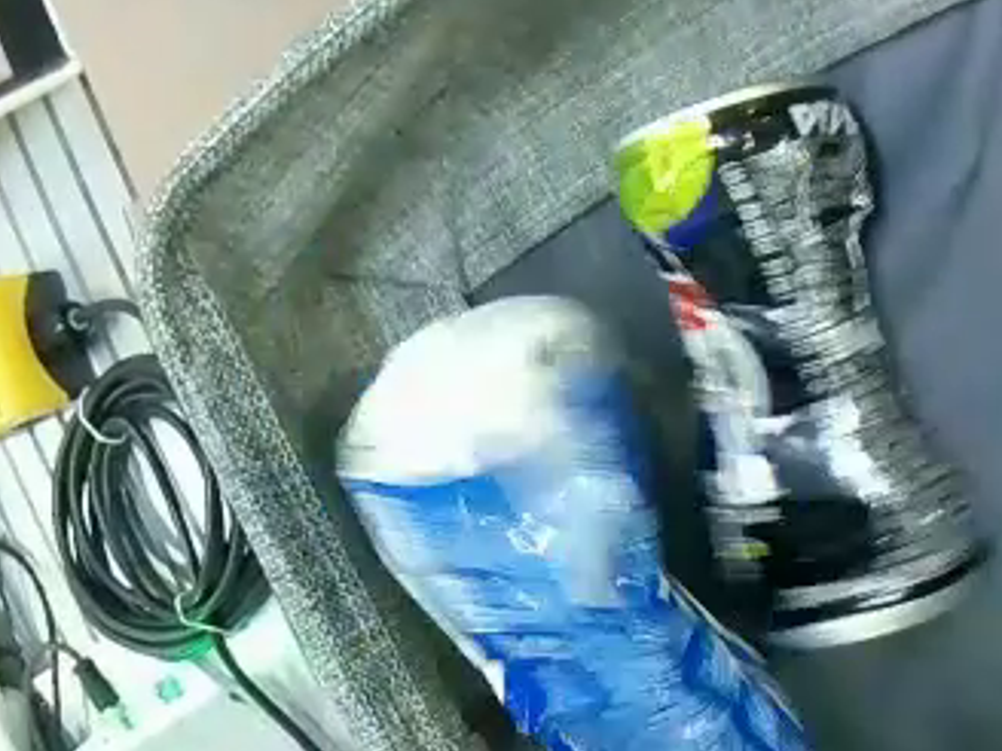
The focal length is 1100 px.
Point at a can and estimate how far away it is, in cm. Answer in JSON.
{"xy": [838, 514], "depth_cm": 22.0}
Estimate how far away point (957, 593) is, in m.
0.248
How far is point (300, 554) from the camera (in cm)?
24.0
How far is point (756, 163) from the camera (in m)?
0.202
